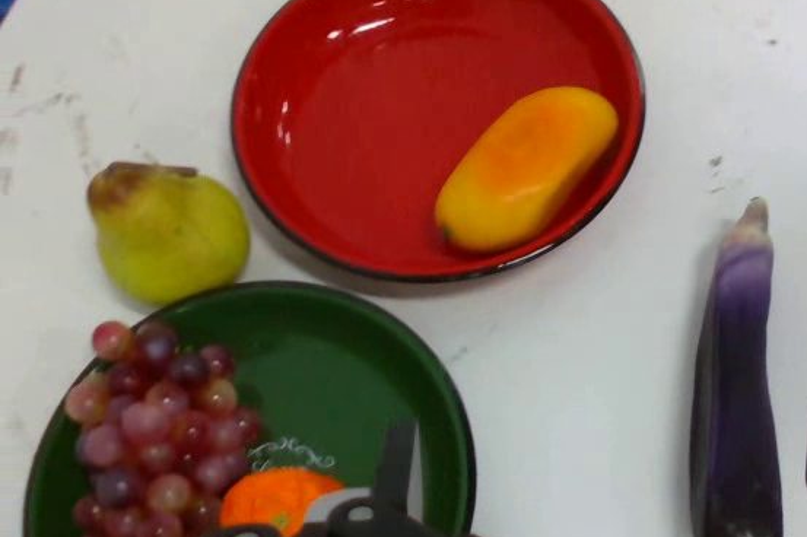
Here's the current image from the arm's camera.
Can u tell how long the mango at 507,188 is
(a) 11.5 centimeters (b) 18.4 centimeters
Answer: (a)
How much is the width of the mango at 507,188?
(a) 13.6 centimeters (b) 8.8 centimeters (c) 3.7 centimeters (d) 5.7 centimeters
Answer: (d)
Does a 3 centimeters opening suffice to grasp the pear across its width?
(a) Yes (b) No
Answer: (b)
